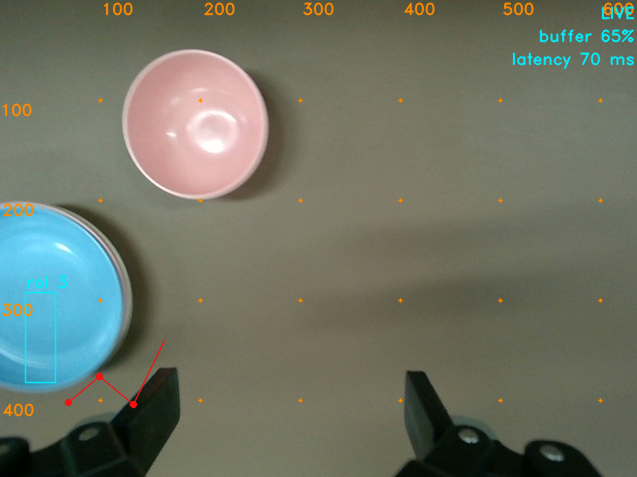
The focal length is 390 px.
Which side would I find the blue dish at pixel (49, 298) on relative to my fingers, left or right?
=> left
